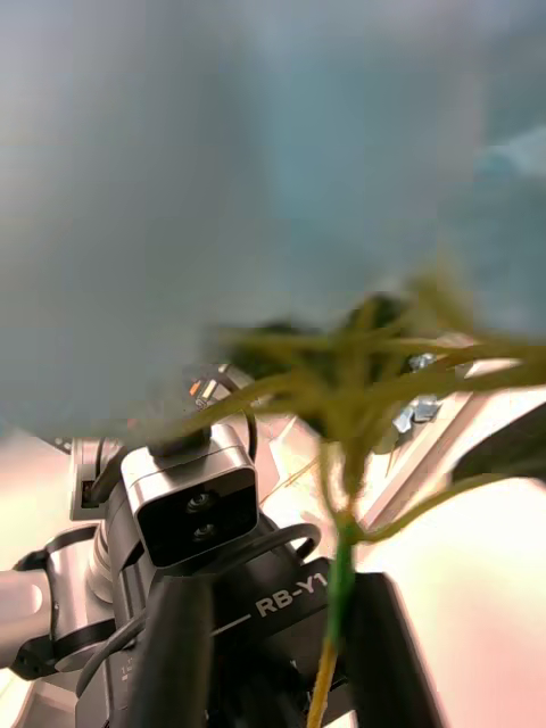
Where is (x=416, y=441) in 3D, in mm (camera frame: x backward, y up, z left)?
(-655, -112, -219)

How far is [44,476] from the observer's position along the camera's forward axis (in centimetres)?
233.5

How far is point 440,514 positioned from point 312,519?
189mm

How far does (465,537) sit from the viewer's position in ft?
1.773

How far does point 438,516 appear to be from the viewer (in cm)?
59.5

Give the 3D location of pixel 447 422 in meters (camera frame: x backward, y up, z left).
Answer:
(-0.644, -0.082, -0.260)

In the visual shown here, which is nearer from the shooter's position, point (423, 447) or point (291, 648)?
point (291, 648)

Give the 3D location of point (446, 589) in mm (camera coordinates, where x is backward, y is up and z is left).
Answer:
(-523, -265, -211)

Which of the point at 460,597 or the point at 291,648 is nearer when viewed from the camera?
the point at 291,648

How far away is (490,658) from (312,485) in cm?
39.6

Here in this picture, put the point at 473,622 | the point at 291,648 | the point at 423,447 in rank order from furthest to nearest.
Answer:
the point at 423,447
the point at 473,622
the point at 291,648

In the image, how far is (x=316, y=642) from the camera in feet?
0.548

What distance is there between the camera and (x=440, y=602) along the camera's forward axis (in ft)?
1.704

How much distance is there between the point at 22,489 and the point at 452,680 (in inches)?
93.95

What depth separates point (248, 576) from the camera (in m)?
0.181

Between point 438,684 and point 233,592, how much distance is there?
42.9 centimetres

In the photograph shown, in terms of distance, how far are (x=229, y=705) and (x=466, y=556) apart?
45.6 centimetres

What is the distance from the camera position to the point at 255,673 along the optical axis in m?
0.158

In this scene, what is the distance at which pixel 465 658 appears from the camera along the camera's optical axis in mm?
458

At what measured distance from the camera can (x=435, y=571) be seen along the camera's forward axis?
55.0 centimetres

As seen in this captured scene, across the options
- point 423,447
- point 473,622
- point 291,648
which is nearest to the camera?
point 291,648

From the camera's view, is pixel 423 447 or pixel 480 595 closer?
pixel 480 595

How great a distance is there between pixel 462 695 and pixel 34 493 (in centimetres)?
238.9
